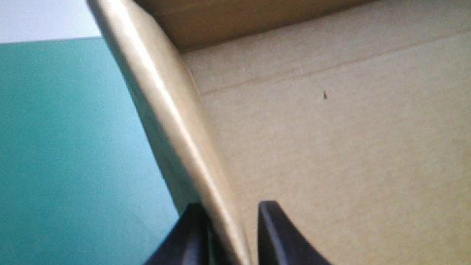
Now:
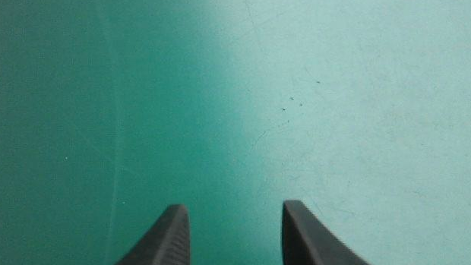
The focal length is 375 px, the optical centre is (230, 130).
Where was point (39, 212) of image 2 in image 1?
out of view
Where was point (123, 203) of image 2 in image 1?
out of view
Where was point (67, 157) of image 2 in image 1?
out of view
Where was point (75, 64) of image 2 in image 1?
out of view
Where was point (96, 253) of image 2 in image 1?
out of view
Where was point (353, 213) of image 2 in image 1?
out of view
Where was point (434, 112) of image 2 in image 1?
out of view
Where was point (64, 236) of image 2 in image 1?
out of view
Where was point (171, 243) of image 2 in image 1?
on the gripper
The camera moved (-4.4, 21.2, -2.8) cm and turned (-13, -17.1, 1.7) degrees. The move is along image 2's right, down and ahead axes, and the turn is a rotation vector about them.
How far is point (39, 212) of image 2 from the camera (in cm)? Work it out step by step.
Same point in image 1: out of view, so can't triangulate
Depth ≈ 34.3 cm
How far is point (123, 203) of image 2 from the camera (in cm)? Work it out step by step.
Same point in image 1: out of view, so can't triangulate
Depth ≈ 33.6 cm
